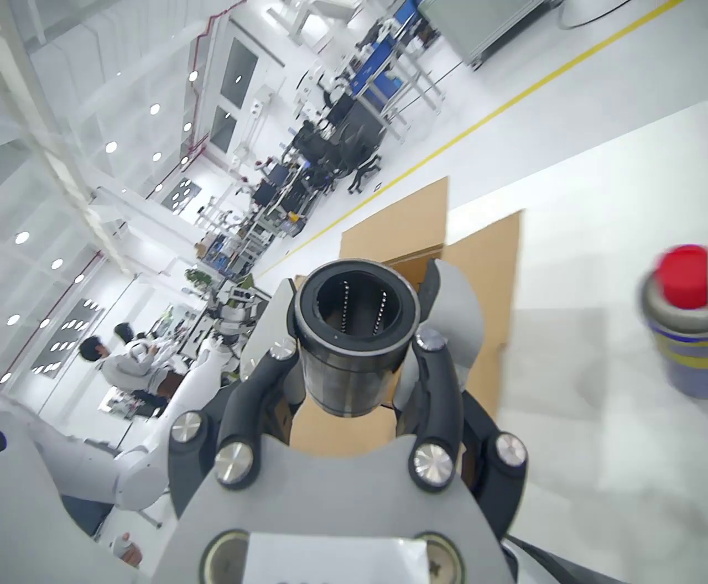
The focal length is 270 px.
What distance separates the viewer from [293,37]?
16.010ft

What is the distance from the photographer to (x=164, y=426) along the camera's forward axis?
0.593 m

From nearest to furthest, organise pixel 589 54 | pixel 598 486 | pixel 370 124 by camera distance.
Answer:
pixel 598 486, pixel 589 54, pixel 370 124

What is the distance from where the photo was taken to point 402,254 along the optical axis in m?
0.454

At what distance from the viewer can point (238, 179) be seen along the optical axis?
669.9cm

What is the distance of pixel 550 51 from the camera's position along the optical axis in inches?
70.09

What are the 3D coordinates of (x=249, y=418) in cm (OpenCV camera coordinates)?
(-2.4, 3.4, 6.9)

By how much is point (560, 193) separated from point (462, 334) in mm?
522

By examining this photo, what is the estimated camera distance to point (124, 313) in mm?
5975

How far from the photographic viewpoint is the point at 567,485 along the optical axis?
0.866 ft

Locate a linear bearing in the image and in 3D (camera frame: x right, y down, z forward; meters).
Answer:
(348, 354), at (0.002, 0.024, 0.093)

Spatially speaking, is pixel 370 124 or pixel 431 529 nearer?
pixel 431 529

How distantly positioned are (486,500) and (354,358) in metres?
0.052

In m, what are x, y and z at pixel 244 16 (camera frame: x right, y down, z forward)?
(-1.862, -5.334, 4.802)

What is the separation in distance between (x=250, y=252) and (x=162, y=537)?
17.137 feet

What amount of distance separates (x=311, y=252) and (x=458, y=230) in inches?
140.07

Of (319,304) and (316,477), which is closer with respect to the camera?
(316,477)

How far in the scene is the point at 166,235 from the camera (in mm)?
5706
